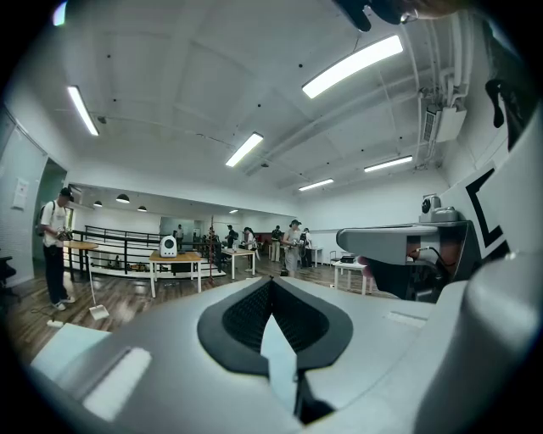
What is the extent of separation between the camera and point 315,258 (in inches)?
187.28

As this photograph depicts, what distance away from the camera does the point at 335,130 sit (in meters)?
2.35

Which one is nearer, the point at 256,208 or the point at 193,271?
the point at 193,271

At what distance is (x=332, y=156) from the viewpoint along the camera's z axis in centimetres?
322.6

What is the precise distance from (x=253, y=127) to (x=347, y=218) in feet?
13.83

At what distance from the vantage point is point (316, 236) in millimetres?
5135

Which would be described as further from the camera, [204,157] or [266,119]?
[204,157]

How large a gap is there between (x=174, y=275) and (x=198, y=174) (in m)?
2.85

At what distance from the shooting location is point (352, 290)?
7.637 feet

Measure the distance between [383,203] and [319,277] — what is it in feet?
10.55

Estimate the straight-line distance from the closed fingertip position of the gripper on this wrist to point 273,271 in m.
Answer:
4.39

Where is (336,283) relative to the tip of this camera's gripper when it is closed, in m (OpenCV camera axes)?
(1.173, 1.206, 1.929)

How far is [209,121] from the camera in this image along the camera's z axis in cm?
226.7

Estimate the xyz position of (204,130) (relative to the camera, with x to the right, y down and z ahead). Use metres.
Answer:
(-1.616, -2.011, 2.513)

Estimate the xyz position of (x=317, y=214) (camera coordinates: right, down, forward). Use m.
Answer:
(1.919, -0.011, 5.186)

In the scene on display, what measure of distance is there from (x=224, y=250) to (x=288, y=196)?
3.41 m

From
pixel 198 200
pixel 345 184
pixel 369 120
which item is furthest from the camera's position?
pixel 345 184

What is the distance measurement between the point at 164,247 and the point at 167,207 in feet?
14.83

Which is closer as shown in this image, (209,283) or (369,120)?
(369,120)

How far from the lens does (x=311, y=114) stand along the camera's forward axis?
209.8 cm

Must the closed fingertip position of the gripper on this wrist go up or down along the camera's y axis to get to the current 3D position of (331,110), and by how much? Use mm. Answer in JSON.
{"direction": "up", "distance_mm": 2091}

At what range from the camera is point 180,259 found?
6.643 feet

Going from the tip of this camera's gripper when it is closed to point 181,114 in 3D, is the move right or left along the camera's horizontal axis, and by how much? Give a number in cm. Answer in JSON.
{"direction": "left", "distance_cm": 190.9}

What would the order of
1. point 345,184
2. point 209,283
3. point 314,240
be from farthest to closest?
point 314,240 → point 345,184 → point 209,283

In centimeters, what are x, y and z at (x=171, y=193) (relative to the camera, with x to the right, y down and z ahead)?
(-260.1, -55.9, 280.7)

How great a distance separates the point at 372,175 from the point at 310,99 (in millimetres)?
3329

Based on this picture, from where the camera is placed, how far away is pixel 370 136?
2301 millimetres
